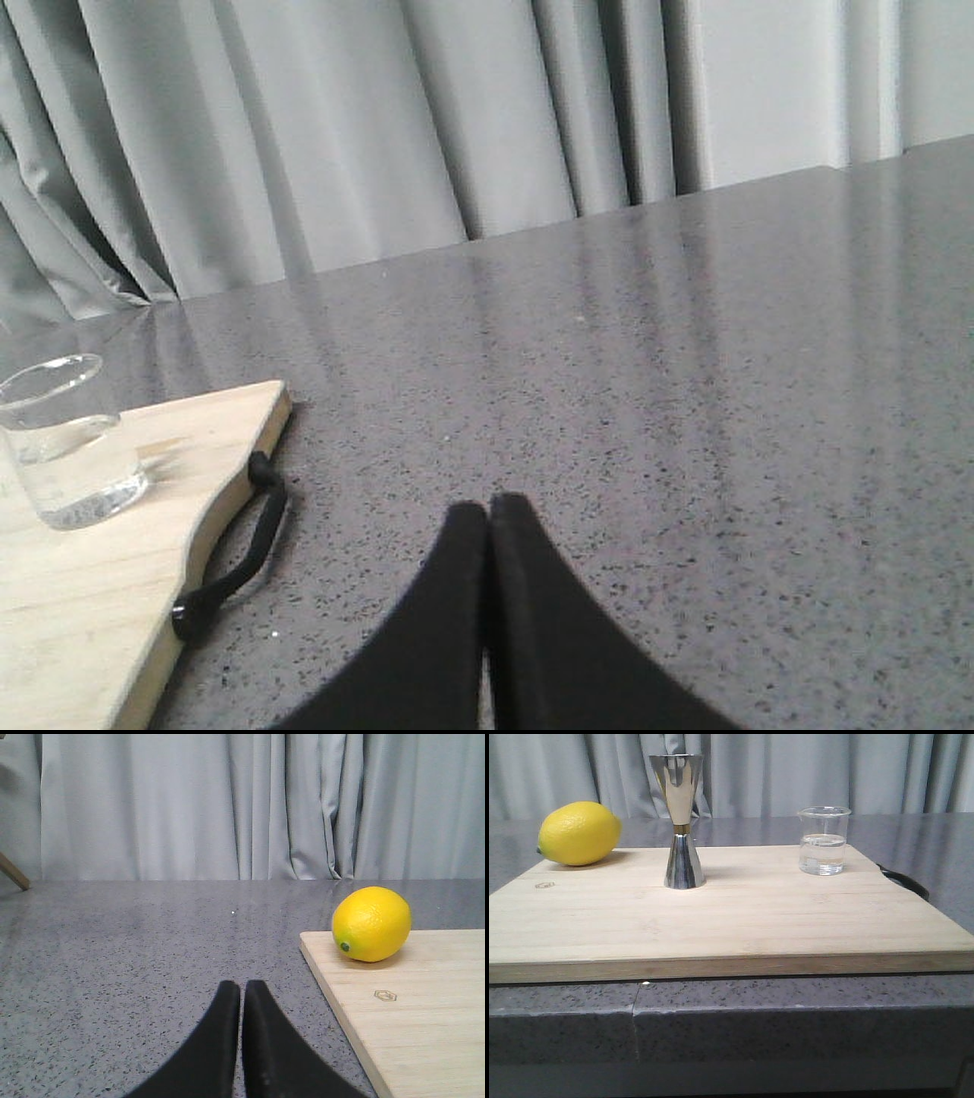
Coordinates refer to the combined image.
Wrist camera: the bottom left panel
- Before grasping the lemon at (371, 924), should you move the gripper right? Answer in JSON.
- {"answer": true}
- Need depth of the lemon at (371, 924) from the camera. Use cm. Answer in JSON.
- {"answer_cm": 32.8}
